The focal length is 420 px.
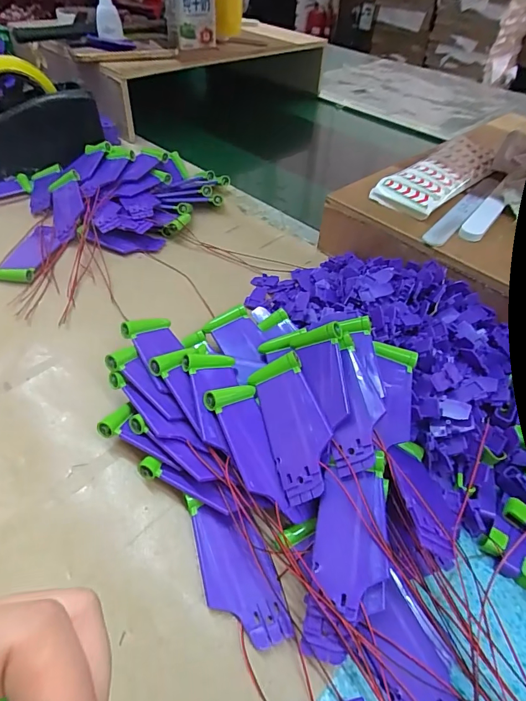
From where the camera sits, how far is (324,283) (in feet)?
1.208

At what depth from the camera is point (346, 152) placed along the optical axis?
800 mm

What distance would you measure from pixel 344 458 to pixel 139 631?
13.7cm

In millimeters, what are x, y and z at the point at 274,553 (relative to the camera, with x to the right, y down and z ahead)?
(6, 113, 233)

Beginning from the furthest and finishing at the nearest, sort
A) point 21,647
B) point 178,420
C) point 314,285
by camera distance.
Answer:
1. point 314,285
2. point 178,420
3. point 21,647

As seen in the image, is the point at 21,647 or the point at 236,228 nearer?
the point at 21,647

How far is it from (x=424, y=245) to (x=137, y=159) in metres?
0.345

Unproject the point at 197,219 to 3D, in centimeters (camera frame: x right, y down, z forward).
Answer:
(-7.5, -15.0, 47.9)

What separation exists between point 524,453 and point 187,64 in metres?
0.676

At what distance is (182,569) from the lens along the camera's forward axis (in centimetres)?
23.2

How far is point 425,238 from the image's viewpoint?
358 millimetres

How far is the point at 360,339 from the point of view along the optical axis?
286 millimetres

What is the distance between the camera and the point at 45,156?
51.0 centimetres

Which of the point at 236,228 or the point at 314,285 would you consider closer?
the point at 314,285

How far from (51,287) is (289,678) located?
353mm

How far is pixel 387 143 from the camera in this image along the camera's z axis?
2.498 feet

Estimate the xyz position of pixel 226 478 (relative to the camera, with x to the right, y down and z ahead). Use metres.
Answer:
(-0.021, 0.074, 0.243)

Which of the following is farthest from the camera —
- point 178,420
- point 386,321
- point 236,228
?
point 236,228

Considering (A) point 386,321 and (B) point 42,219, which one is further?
(B) point 42,219

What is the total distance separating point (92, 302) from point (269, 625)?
0.297 meters

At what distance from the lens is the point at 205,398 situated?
25.7 centimetres

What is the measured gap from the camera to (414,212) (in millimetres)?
382

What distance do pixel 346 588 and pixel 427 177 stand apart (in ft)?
1.199
